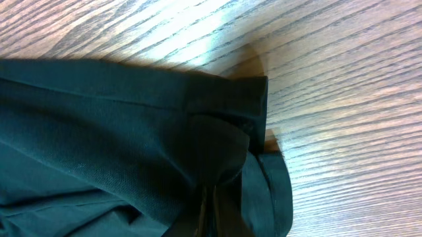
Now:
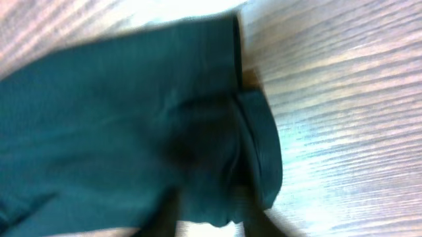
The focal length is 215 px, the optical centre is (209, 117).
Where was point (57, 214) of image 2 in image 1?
out of view
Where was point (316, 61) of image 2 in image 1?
[303, 110]
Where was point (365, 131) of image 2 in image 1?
[348, 166]
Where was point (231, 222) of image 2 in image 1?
out of view
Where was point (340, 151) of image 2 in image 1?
[327, 183]
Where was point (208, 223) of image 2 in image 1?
out of view
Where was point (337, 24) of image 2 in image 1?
[320, 81]
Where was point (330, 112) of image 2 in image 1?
[317, 150]
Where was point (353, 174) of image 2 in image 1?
[339, 203]
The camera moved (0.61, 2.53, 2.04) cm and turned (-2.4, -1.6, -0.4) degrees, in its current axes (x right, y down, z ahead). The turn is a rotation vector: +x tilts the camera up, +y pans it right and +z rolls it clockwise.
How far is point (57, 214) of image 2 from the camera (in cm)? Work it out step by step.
In image 1: out of view, so can't triangulate
Depth: about 24.7 cm
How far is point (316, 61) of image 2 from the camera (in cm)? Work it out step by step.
In image 1: (303, 110)
Lens distortion: small
With the camera's turn undone = (303, 110) rotated by (2.4, 1.6, 0.4) degrees = (311, 102)
Disparity in y = 102 - 61 = 41 px
Pixels from centre = 102 - 117 = -15 px
Depth = (focal length * move down - pixels from centre * move ahead) / disparity = (215 * 2.53 - (-15) * 2.04) / 41 = (543.95 - (-30.6)) / 41 = 574.55 / 41 = 14.0 cm
